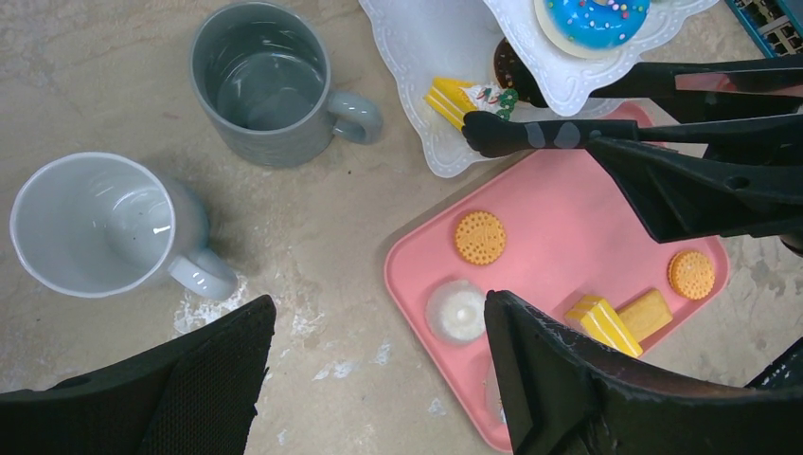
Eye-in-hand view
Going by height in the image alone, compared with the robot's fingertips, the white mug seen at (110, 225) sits higher.
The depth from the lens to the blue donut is 23 centimetres.
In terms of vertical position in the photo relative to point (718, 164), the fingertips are further down.
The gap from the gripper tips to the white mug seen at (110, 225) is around 28 centimetres.
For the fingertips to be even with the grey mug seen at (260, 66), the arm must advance 24 centimetres.
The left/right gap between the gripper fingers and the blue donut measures 11 centimetres to the right.
